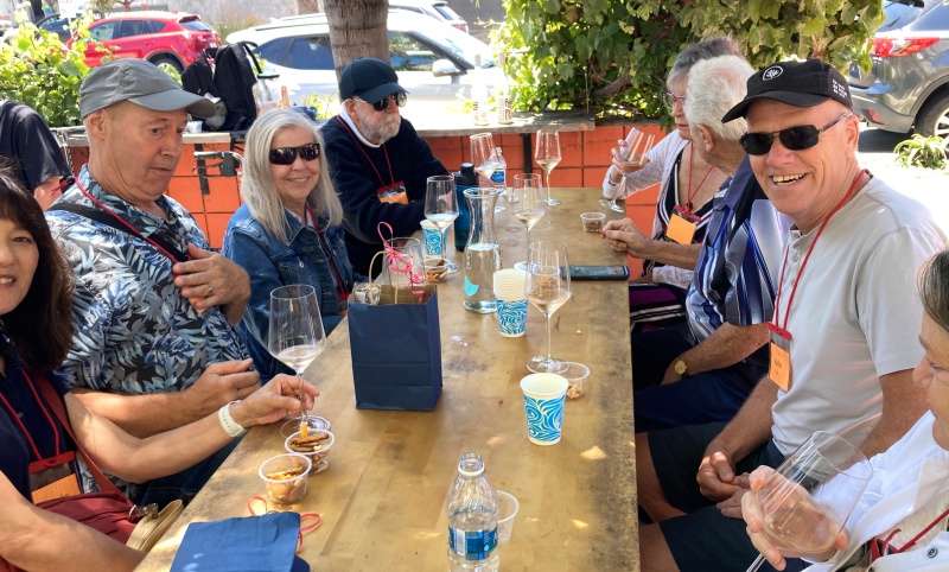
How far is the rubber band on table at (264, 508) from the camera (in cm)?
166.6
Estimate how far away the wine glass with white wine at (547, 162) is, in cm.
388.5
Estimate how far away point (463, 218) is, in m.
3.412
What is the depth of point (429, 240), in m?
3.309
